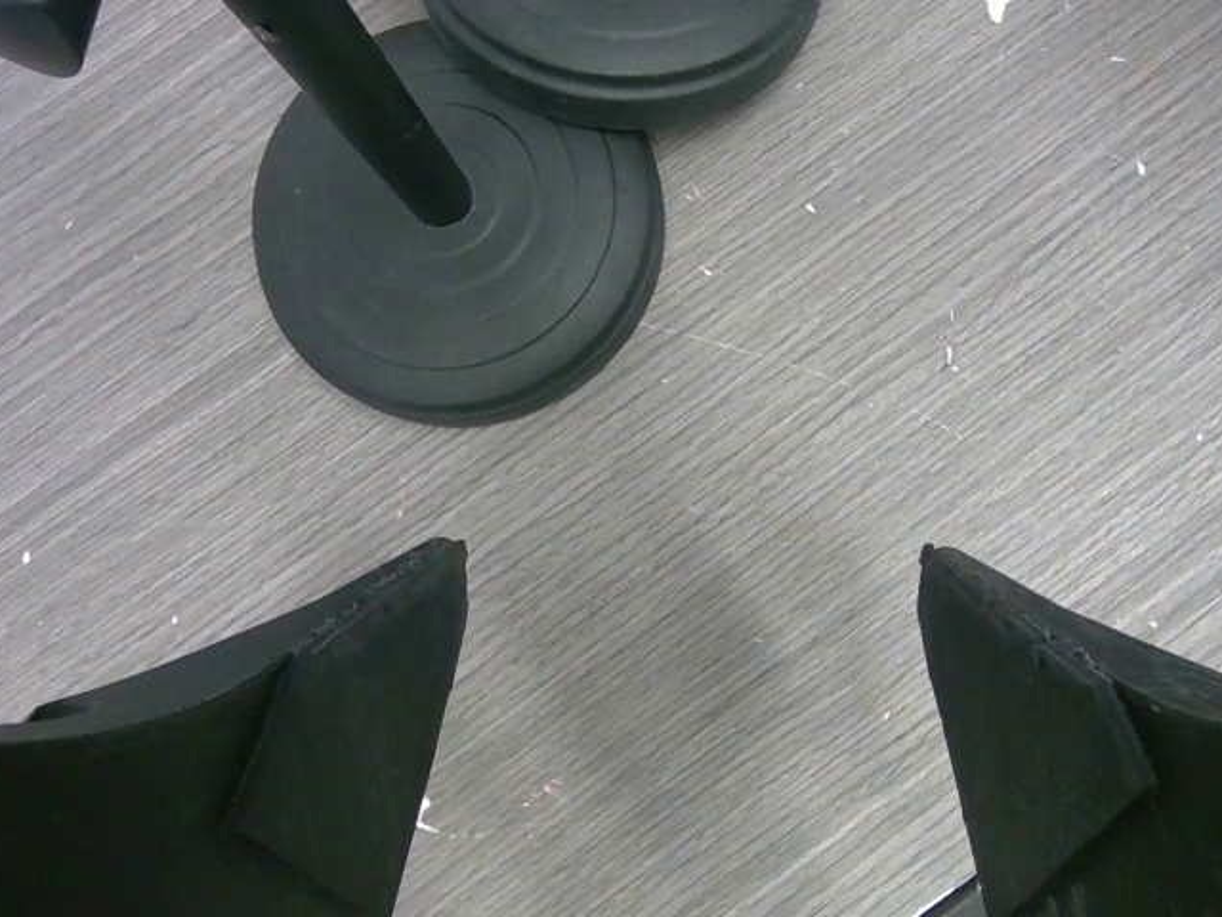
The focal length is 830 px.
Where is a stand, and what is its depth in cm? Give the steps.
Position in the image: (617, 65)
Edge pixels: (463, 64), (787, 64)
Span in pixels = 787 - 463 = 324 px
Real span: about 8.5 cm
Depth = focal length * real span / span in pixels = 830 * 8.5 / 324 = 21.8 cm
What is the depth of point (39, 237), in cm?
23.3
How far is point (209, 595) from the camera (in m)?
0.224
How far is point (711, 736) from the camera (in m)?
0.220
